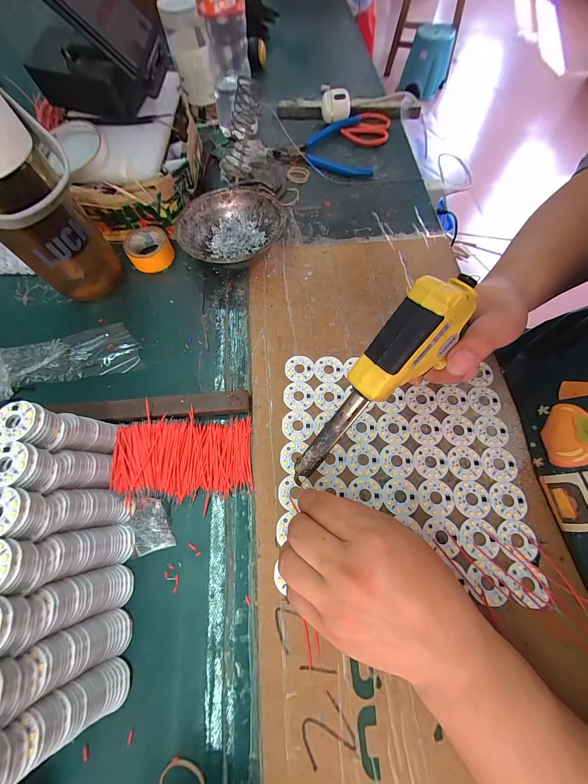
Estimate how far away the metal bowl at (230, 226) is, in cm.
34.1
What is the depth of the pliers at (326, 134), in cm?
42.5
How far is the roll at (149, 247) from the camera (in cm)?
34.8
